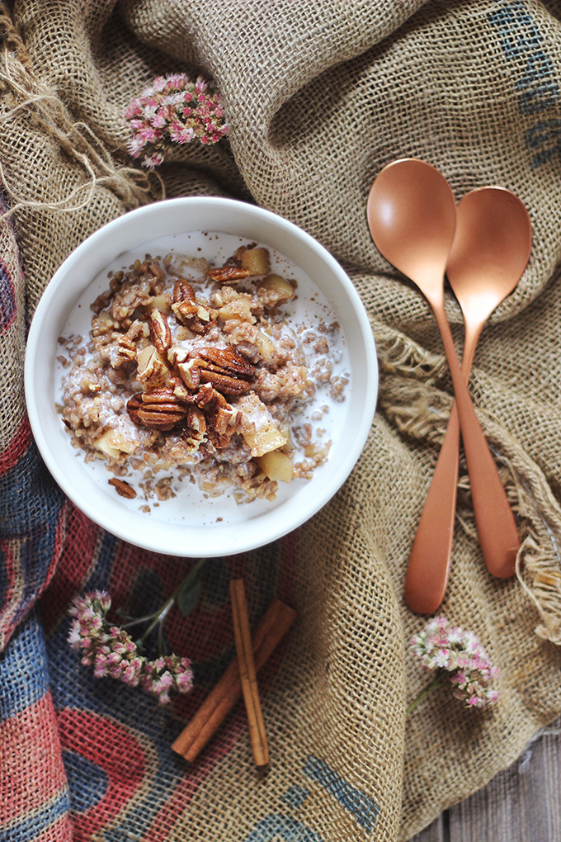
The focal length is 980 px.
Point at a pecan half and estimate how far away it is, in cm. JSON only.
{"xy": [220, 370], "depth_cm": 39.2}
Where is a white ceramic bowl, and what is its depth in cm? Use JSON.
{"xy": [78, 286], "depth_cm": 41.6}
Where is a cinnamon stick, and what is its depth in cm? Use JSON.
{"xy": [248, 674], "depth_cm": 47.0}
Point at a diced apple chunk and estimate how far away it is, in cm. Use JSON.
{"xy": [258, 426], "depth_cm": 38.9}
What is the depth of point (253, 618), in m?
0.491
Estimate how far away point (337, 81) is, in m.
0.456
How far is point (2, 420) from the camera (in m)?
0.427
